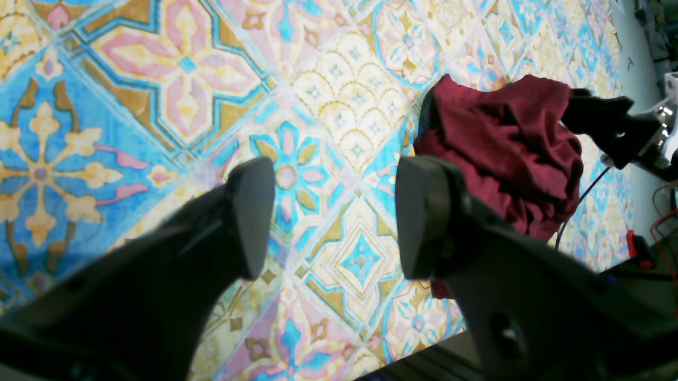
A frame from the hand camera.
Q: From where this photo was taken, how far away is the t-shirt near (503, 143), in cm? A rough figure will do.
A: About 27 cm from the camera.
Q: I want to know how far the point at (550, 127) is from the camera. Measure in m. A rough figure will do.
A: Close to 0.28 m.
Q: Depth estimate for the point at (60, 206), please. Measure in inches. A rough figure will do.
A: Around 5 in.
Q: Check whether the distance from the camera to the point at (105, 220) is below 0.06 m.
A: No.
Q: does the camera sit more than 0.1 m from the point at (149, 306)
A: No.
